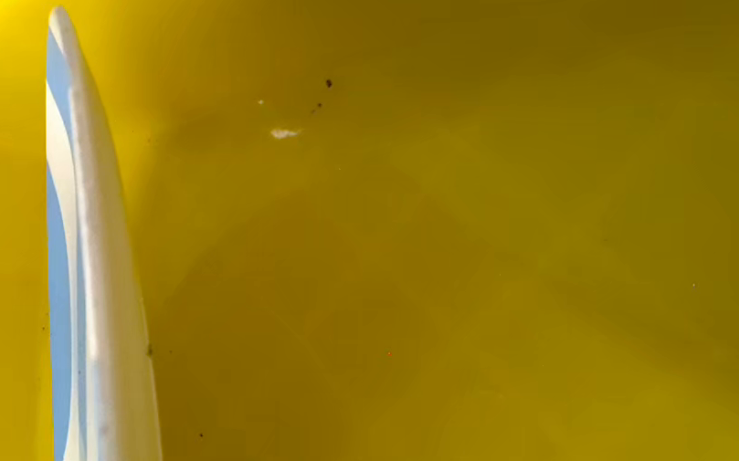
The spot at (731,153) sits 16.7 cm from the camera.
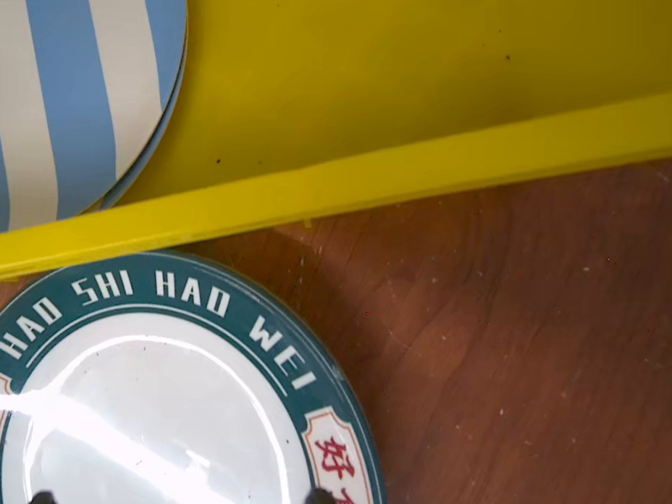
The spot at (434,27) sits 23.6 cm from the camera.
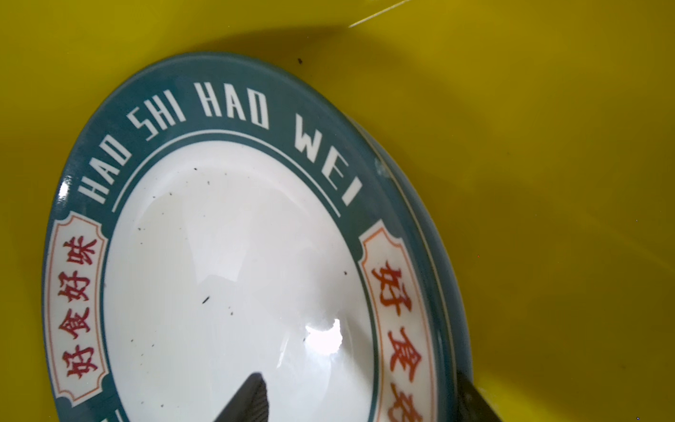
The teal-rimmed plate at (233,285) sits 14.1 cm from the camera.
